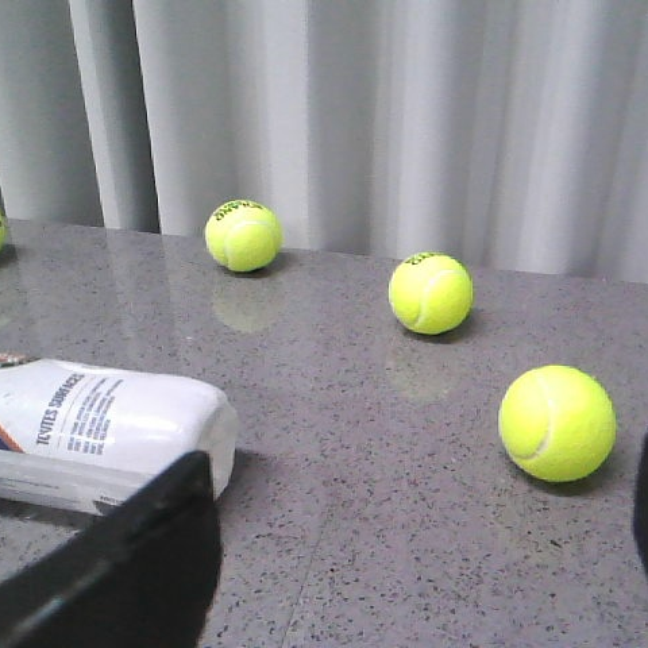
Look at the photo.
[request] how much to nudge the hand left or right for the yellow-green Wilson ball at [558, 419]
Use mm.
[reply] Right: 74 mm.
[request] Distance the end effector must still advance to draw even with the yellow-green Wilson ball at [558, 419] (mm)?
[reply] 223 mm.
